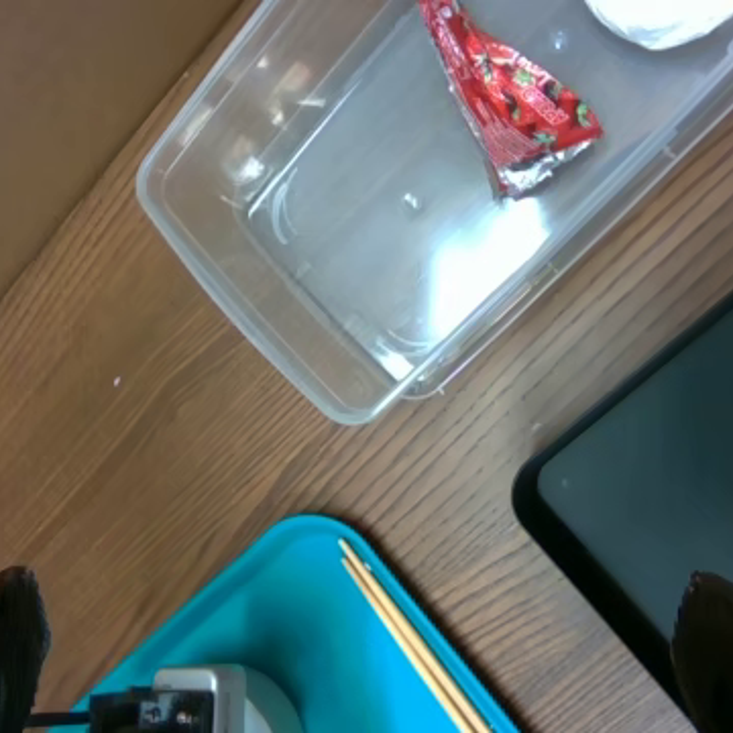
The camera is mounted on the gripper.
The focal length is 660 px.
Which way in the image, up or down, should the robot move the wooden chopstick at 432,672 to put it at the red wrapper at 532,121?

Up

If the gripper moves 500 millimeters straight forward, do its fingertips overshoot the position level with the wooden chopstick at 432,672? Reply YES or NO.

YES

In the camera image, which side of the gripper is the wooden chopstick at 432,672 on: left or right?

Right

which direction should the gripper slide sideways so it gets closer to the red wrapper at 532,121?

Right

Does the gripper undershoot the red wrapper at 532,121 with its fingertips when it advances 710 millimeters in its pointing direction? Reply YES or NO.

NO

